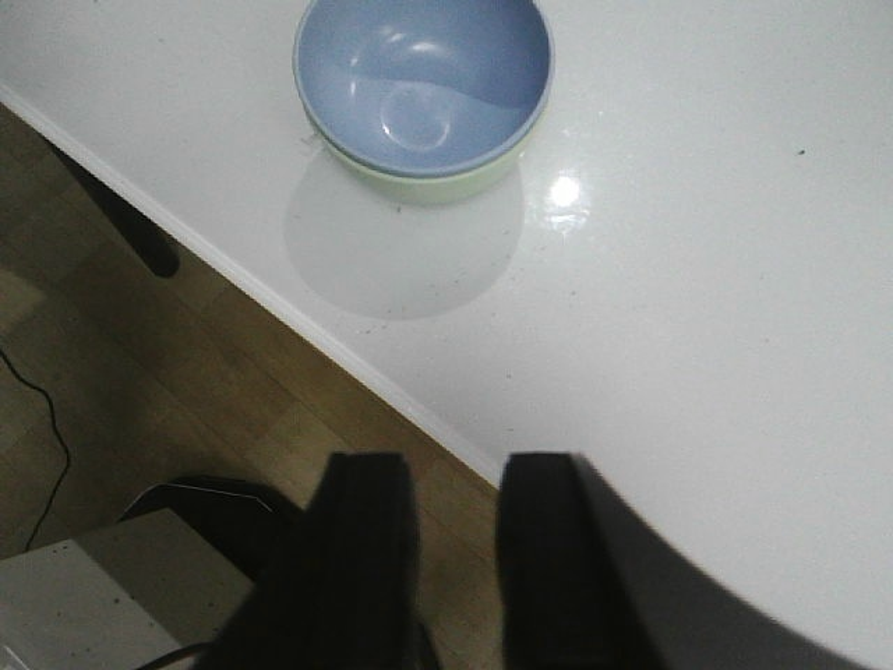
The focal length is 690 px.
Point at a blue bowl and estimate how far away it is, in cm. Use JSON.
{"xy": [423, 90], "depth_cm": 43.2}
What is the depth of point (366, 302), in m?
0.39
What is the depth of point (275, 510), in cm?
105.7
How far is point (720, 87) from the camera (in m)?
0.44
